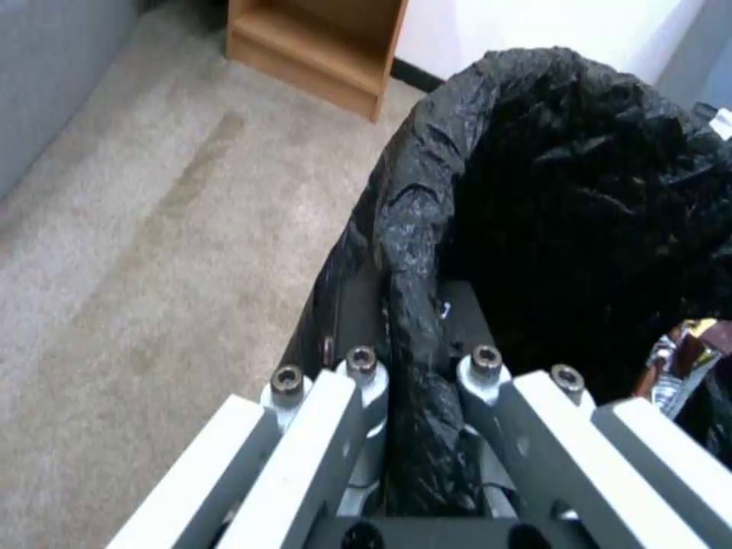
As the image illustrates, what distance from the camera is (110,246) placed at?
1.637 ft

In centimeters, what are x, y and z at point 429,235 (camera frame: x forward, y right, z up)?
(9.9, 1.7, 0.8)

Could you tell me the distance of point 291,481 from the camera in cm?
5.9

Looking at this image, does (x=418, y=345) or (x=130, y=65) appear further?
(x=130, y=65)

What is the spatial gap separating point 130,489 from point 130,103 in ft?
1.852

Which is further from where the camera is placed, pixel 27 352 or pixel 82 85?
pixel 82 85

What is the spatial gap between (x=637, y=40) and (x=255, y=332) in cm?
129.6

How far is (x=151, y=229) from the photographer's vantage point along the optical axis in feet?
1.766

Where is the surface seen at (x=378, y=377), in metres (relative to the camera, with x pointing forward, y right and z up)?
(0.082, 0.003, -0.017)

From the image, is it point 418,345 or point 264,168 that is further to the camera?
point 264,168

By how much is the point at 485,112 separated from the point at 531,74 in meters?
0.032

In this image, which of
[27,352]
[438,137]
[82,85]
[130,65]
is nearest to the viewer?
[438,137]

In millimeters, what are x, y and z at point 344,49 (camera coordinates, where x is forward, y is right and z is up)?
(1019, -60, 462)

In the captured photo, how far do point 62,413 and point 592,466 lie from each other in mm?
468

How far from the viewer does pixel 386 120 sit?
3.298 ft

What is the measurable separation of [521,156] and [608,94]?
39 millimetres

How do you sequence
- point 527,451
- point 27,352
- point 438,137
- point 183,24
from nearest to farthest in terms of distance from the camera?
point 527,451
point 438,137
point 27,352
point 183,24

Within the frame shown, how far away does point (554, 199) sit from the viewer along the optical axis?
0.193 meters

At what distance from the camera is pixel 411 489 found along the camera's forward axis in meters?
0.077

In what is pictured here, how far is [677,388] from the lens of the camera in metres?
0.175

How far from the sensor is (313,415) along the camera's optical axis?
0.227ft

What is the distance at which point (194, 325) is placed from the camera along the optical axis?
472 millimetres

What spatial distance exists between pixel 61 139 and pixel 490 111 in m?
0.698
